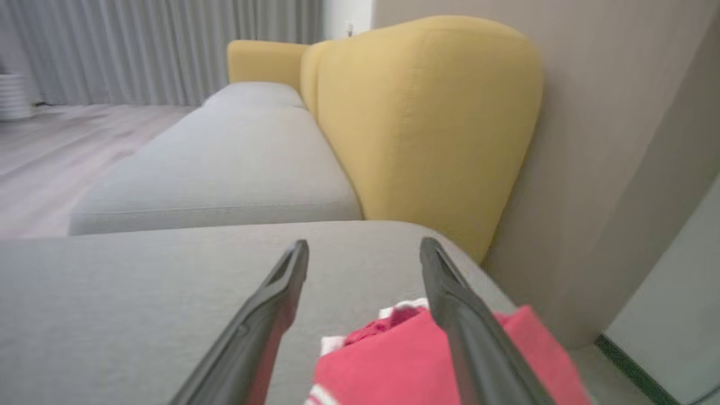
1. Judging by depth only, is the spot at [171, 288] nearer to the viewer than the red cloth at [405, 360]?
No
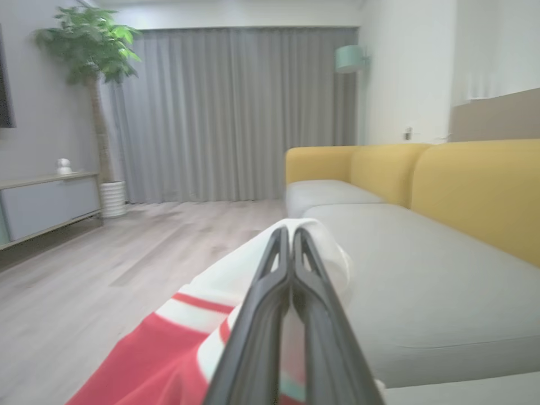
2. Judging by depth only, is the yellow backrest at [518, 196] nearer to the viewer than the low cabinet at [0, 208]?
Yes
